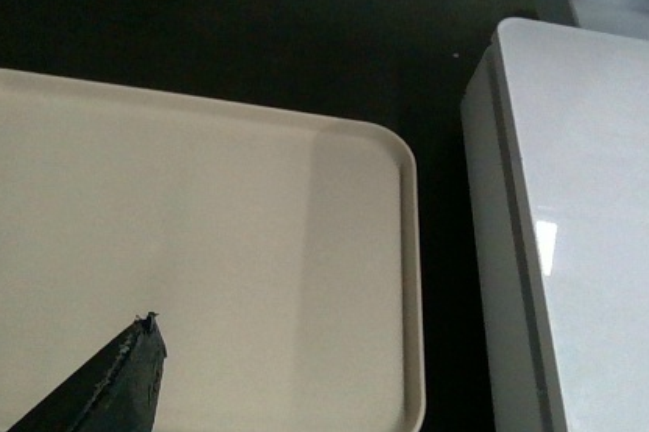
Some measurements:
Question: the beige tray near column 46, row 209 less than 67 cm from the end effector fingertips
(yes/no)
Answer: Yes.

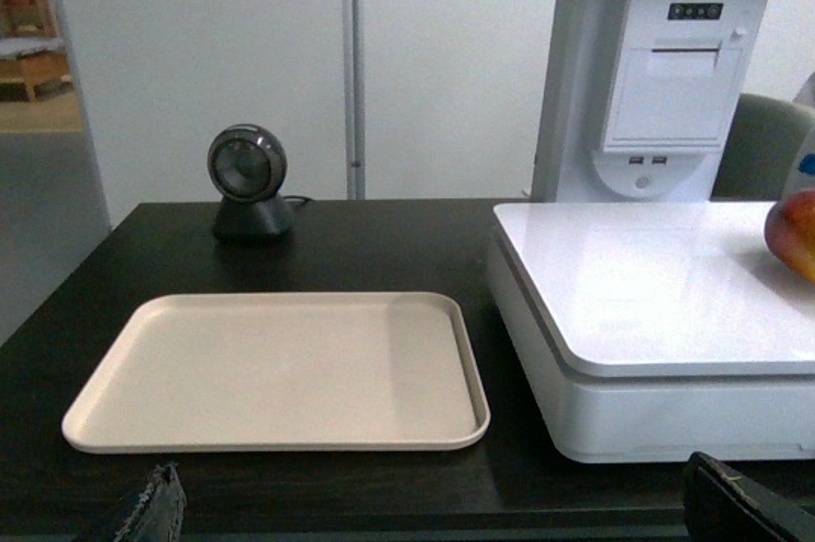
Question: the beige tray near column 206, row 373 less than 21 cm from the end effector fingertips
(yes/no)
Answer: No.

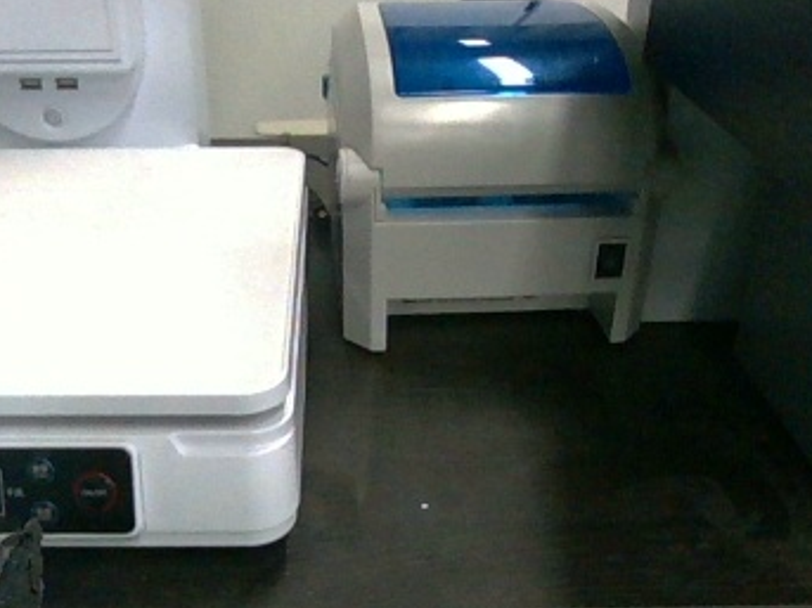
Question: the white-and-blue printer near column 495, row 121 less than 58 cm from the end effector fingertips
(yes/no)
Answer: Yes.

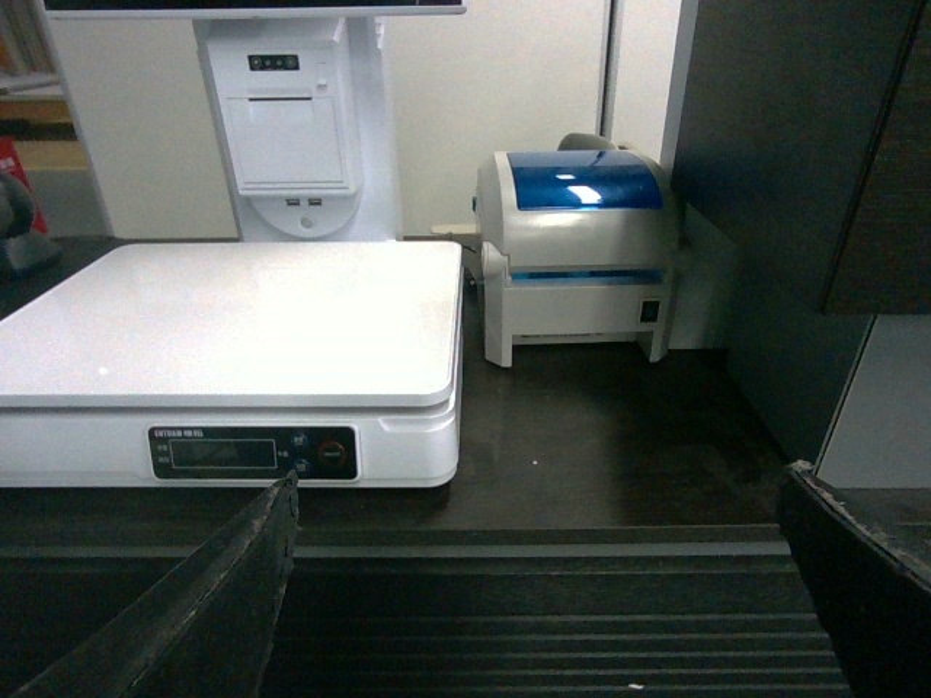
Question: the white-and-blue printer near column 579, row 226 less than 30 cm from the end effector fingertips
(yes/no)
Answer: No.

